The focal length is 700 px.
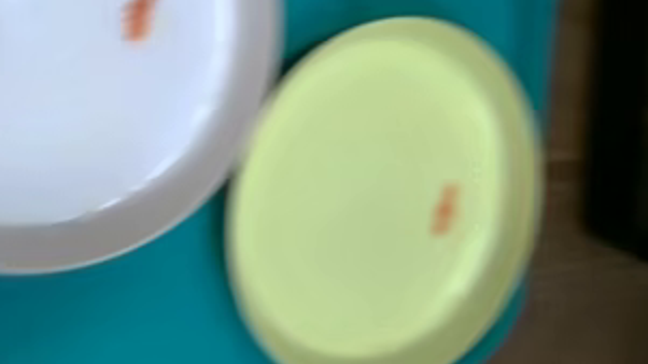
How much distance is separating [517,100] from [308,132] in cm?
12.1

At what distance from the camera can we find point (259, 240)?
0.322 m

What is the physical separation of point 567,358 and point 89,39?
14.31 inches

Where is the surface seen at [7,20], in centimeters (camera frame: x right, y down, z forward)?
(-11.3, -5.7, 25.2)

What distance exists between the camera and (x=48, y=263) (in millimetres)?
253

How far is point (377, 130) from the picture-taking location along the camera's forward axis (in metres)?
0.350

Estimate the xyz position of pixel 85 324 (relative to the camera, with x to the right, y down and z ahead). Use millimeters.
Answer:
(-100, 59, 289)

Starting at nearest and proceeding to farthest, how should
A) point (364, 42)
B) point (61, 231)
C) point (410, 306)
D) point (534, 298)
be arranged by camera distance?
point (61, 231), point (364, 42), point (410, 306), point (534, 298)

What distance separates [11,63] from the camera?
0.255m

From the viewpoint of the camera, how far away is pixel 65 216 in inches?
10.54

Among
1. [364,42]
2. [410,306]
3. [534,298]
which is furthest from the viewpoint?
[534,298]

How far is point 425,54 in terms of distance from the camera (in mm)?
353

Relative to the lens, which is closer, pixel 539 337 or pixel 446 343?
pixel 446 343

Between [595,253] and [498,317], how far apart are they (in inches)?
4.01

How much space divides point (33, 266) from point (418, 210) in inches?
7.76

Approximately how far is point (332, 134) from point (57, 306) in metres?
0.145

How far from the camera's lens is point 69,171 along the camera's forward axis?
0.268m

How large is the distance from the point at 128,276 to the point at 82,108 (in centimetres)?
7.4

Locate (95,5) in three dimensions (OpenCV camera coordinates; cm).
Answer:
(-8.6, -6.6, 26.8)

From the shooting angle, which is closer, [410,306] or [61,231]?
[61,231]

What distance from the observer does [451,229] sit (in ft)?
1.263

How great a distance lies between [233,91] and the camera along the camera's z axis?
0.293m

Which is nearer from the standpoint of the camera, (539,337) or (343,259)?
(343,259)
